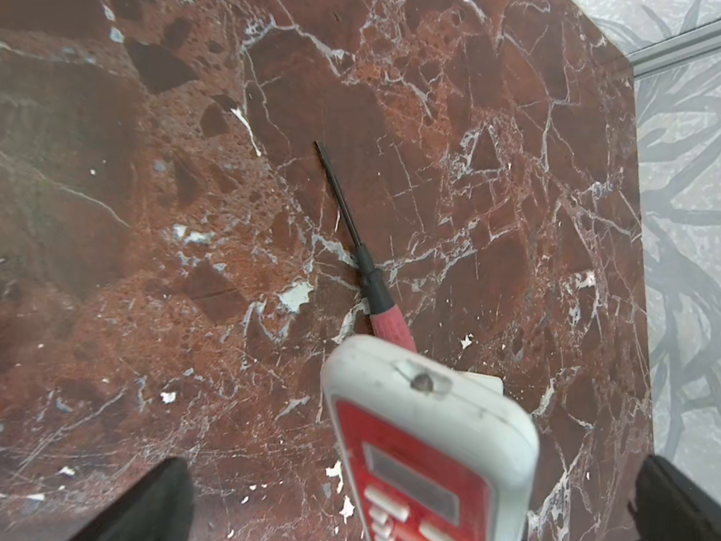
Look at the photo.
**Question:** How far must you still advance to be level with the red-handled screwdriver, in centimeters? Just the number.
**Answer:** 16.8

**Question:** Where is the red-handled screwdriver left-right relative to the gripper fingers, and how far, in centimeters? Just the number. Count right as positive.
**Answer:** -0.8

